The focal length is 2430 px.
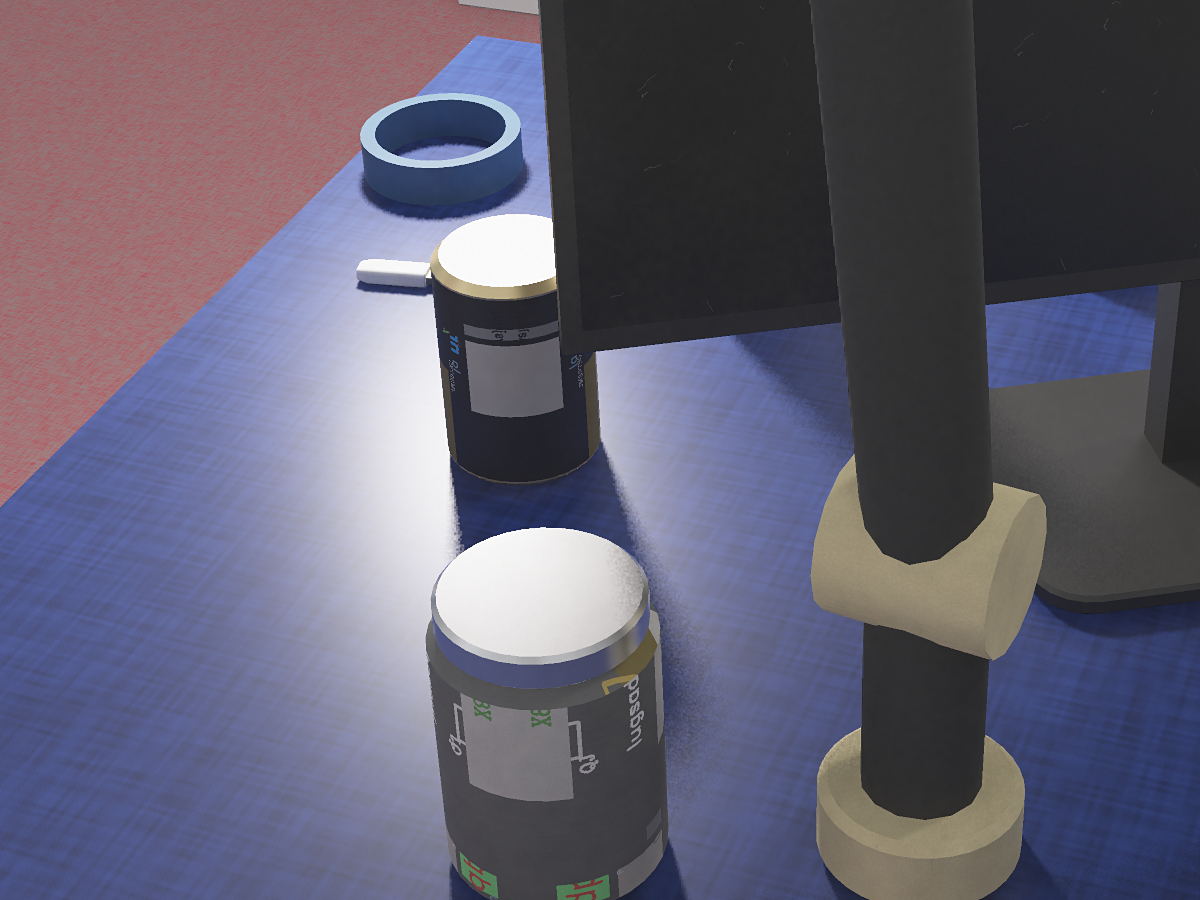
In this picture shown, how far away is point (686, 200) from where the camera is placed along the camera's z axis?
100.0cm

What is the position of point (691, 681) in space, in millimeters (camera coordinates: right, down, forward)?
(39, 98, 1031)

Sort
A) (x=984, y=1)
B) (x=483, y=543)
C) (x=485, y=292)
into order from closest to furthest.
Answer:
(x=483, y=543) → (x=984, y=1) → (x=485, y=292)

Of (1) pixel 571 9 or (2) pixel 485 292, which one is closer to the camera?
(1) pixel 571 9

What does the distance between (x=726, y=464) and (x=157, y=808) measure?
12.94 inches

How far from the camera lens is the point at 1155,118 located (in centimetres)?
101.1

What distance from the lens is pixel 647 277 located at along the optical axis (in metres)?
1.018

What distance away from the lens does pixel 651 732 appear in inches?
35.24

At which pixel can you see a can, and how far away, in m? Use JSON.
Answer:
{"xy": [509, 355], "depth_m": 1.107}

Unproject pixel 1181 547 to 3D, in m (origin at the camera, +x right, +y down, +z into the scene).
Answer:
(0.257, 0.043, 1.075)

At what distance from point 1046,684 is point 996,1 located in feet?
0.928

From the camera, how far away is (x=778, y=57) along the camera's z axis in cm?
96.9

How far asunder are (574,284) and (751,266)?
75mm

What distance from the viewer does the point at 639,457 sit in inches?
45.99

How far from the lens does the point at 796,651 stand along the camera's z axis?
41.10 inches

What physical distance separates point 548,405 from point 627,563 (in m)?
0.245

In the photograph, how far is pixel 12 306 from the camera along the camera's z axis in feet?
8.456

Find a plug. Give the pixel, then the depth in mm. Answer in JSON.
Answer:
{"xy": [394, 273], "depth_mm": 1305}

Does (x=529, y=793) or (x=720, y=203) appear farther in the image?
(x=720, y=203)
